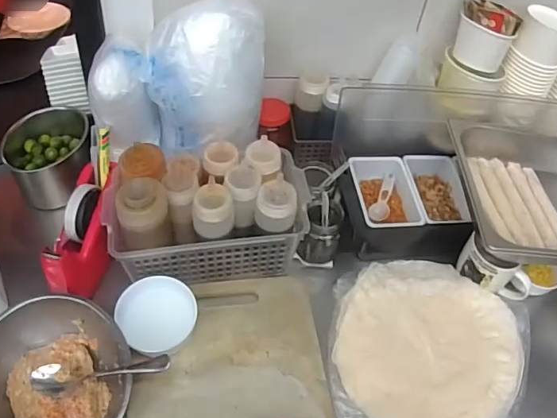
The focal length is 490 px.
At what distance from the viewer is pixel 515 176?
735 mm

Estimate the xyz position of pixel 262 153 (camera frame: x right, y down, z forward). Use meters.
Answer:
(-0.022, -0.075, 0.653)

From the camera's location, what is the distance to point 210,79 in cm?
62.8

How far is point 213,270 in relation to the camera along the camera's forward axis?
25.94 inches

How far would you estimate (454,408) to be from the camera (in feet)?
1.872

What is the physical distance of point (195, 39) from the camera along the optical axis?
1.978 feet

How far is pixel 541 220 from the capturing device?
0.674 metres

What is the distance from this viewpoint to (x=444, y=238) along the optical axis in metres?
0.765

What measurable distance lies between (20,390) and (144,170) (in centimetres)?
32.0

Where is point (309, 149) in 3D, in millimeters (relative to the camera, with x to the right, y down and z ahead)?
(47, -95, 776)

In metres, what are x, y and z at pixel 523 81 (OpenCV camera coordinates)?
(0.395, -0.228, 0.723)

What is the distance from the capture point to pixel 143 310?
1.904ft

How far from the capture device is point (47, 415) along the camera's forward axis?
50.9 centimetres
